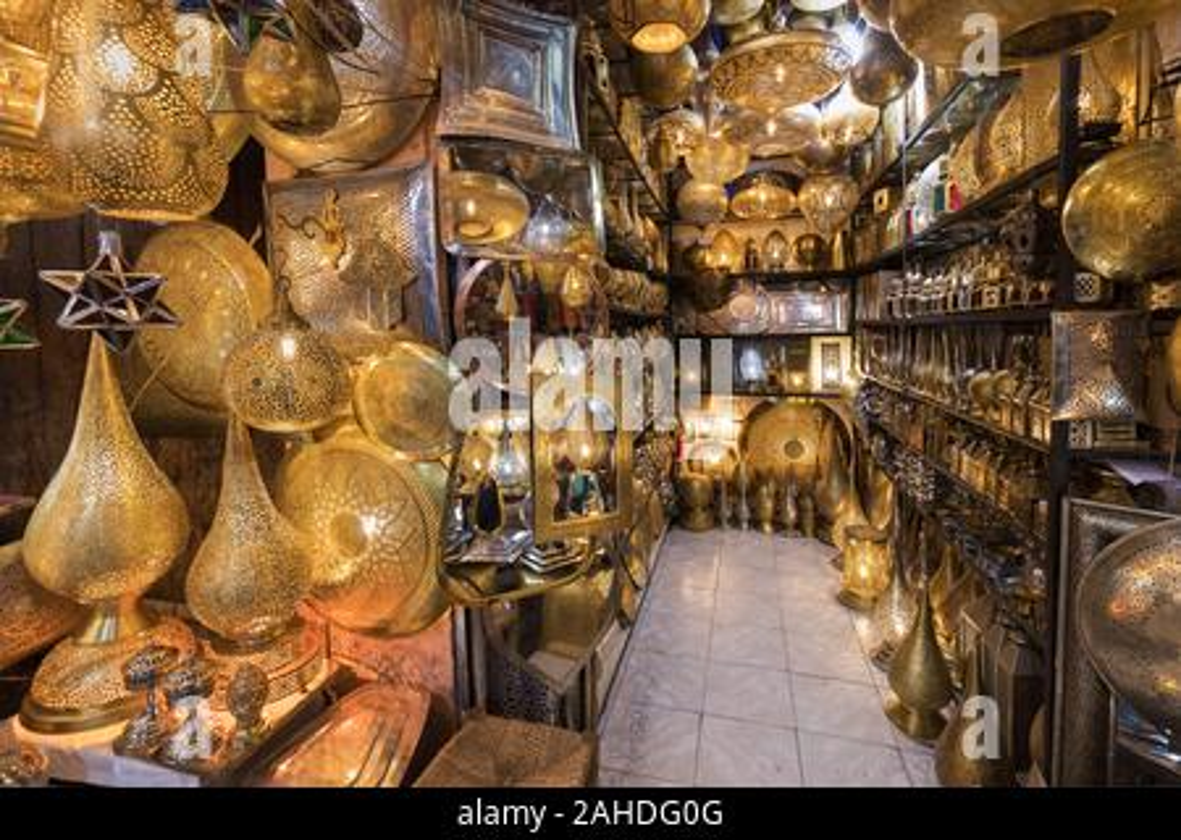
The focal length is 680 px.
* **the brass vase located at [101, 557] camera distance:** 40.0 inches.
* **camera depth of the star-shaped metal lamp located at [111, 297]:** 38.5 inches.
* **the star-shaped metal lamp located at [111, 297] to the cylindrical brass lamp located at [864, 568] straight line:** 115.7 inches.
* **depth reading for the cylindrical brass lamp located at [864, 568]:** 120.2 inches.
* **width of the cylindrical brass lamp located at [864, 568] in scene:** 7.9 inches.
